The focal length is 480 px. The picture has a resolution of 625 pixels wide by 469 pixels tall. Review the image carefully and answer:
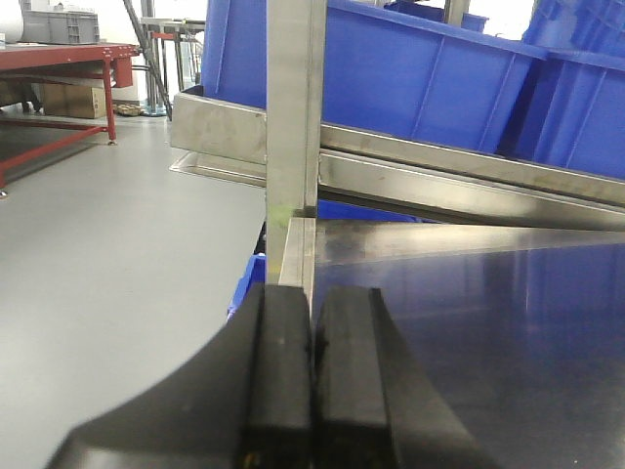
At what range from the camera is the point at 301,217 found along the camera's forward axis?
0.58 metres

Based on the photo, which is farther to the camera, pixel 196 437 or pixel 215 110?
pixel 215 110

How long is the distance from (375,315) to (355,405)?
1.10 inches

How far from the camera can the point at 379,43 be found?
63.6 centimetres

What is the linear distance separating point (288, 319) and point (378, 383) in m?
0.03

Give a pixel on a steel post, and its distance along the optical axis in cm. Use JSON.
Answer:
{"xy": [291, 127], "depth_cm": 54.5}

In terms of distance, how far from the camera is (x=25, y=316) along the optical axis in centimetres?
156.5

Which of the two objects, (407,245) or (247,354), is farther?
(407,245)

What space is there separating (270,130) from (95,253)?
1.68 m

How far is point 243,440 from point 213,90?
2.123 feet

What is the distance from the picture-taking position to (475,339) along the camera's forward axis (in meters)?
0.36

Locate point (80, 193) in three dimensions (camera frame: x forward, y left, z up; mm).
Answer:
(2660, 1203, 100)

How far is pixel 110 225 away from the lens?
2273mm

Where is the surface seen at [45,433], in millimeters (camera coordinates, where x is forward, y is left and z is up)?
(1146, 601, -522)

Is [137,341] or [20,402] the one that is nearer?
[20,402]

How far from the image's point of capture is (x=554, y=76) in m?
0.63

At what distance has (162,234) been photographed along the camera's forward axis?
2.20 metres

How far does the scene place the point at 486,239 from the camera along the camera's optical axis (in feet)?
1.74
